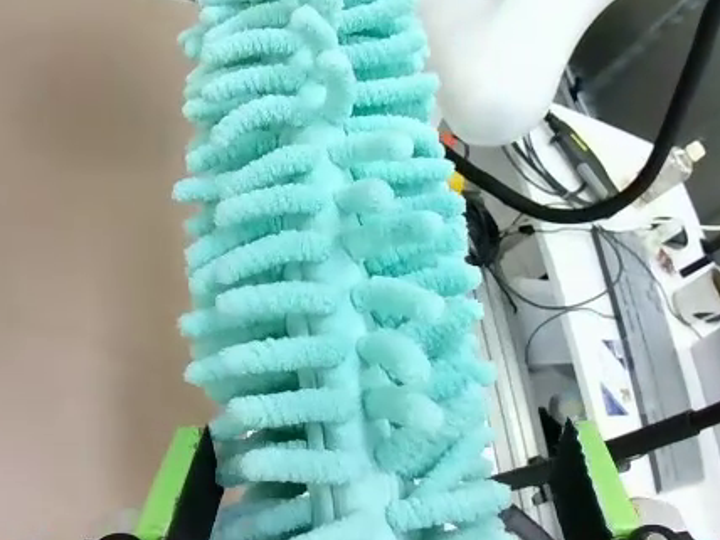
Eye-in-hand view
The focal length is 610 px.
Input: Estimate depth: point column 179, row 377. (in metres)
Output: ~0.494 metres
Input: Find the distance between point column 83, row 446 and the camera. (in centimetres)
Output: ~42.8 centimetres
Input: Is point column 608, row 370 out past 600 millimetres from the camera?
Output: yes
